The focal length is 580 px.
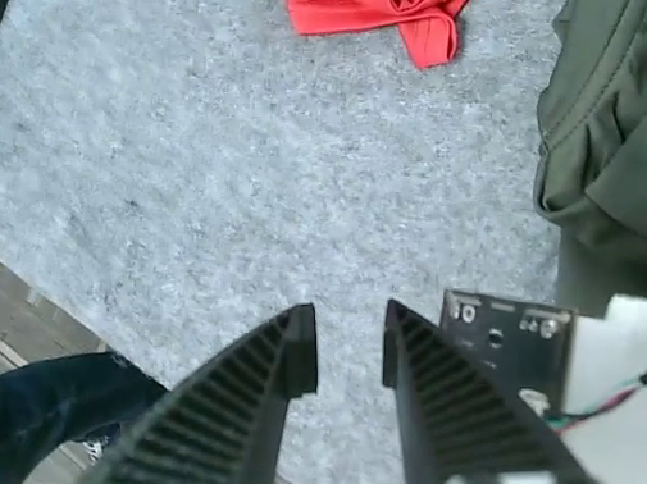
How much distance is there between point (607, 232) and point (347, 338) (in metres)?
0.125

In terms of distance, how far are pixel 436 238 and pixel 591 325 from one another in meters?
0.121

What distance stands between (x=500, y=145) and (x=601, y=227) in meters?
0.055

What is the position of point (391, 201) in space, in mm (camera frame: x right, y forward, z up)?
(32, 272, 19)

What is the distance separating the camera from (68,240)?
0.358m

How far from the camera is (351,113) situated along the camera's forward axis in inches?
11.14

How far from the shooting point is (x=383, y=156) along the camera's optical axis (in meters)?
0.275

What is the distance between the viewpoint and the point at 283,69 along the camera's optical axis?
11.85 inches

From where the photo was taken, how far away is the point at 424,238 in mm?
264

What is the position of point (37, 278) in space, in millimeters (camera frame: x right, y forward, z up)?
(-175, 366, -22)

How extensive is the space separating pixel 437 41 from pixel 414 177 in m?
0.062

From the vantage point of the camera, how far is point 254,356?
113mm

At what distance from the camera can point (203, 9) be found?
32.5cm

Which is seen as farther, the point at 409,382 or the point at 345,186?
the point at 345,186

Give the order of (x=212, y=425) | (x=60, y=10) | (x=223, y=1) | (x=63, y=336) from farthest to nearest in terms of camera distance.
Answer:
(x=63, y=336) → (x=60, y=10) → (x=223, y=1) → (x=212, y=425)

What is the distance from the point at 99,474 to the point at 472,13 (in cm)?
24.4

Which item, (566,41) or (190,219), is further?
(190,219)

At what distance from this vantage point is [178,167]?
32.7cm

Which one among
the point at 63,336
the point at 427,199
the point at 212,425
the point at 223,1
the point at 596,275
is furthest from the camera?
the point at 63,336

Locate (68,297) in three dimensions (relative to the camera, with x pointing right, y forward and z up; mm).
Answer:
(-152, 354, -33)

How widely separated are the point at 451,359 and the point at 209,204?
0.228 m

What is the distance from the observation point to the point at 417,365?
110mm

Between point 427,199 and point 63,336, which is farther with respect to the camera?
point 63,336
